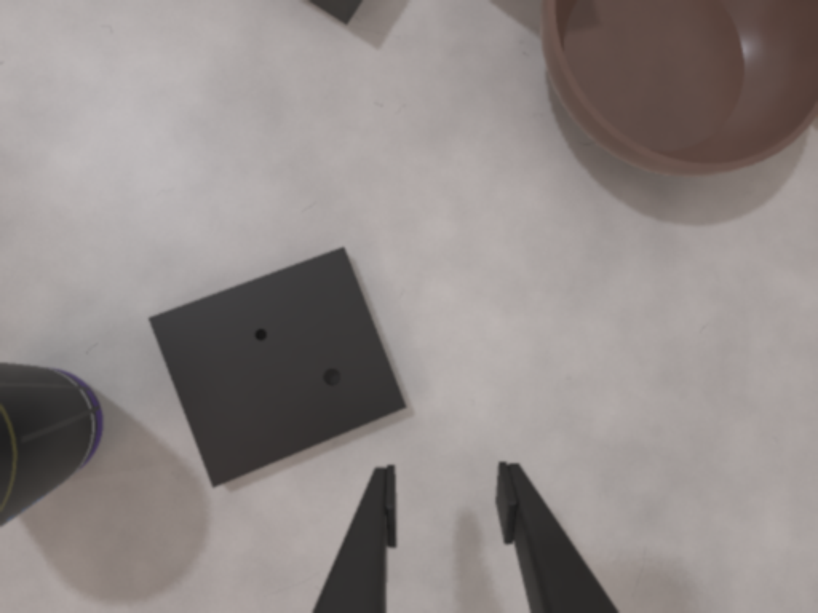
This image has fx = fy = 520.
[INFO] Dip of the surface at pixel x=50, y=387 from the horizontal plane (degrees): 84 degrees
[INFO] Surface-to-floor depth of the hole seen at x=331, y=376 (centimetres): 0.6 cm
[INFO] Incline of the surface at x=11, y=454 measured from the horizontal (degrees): 87 degrees
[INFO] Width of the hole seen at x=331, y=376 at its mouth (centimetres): 0.7 cm
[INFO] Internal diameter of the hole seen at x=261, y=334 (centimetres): 0.5 cm
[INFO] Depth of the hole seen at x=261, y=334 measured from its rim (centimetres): 1.0 cm
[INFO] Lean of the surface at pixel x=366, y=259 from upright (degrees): 90 degrees
